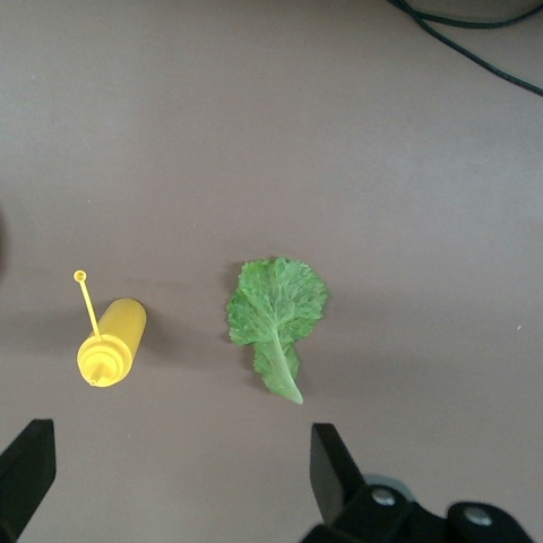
If this photo were rotated 90 degrees counterclockwise, would the yellow squeeze bottle at (105, 355) end up below or above the green lettuce leaf? Answer: below
If I tell someone standing where the camera is to look right of the green lettuce leaf to find the yellow squeeze bottle at (105, 355), is that correct advice? Answer: no
